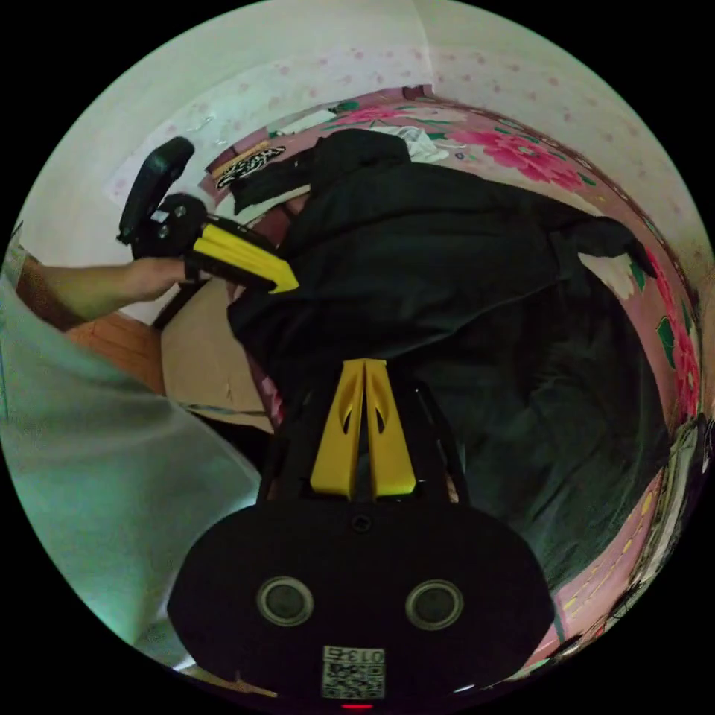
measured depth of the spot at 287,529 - 4 centimeters.
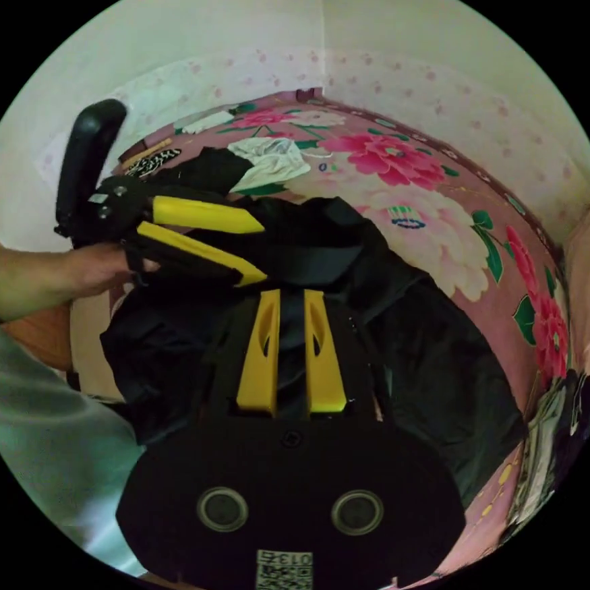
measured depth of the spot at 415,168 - 59 centimeters.
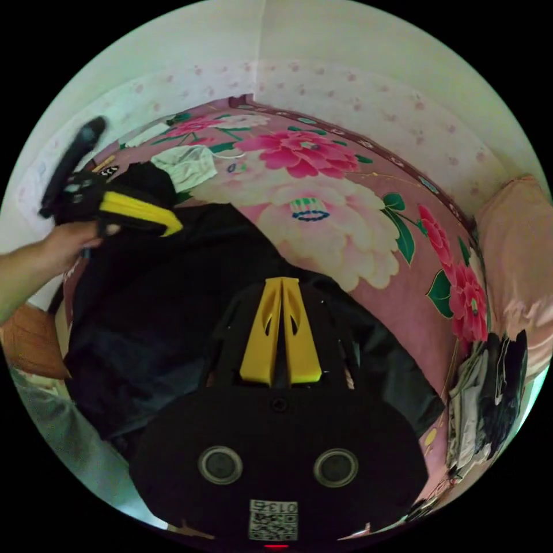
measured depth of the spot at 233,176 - 44 centimeters.
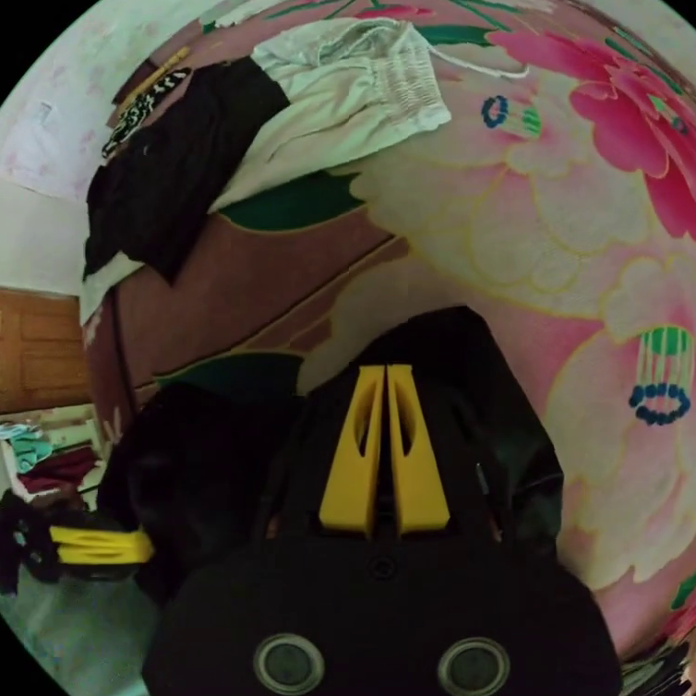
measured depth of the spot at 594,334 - 15 centimeters.
